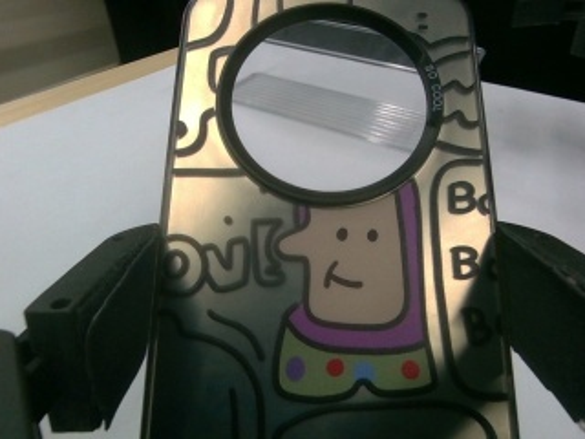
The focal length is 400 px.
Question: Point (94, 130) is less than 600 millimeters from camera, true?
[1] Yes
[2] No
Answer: [1]

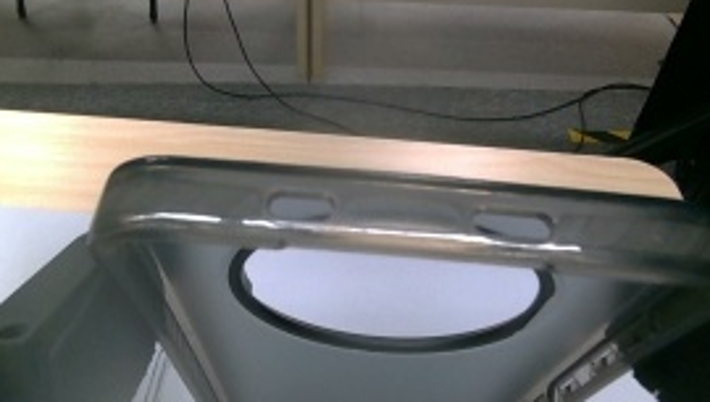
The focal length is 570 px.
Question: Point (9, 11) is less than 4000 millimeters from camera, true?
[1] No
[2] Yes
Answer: [2]

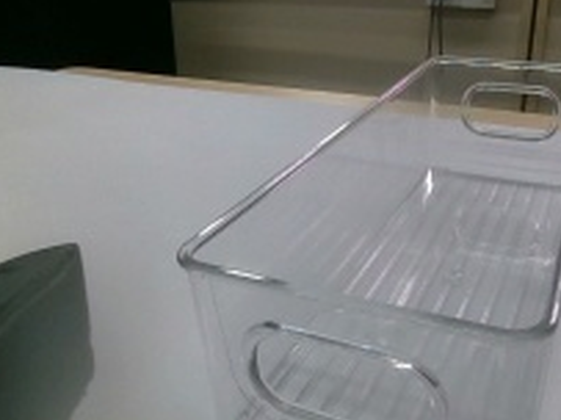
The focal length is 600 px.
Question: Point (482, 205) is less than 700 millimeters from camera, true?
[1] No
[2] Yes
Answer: [2]

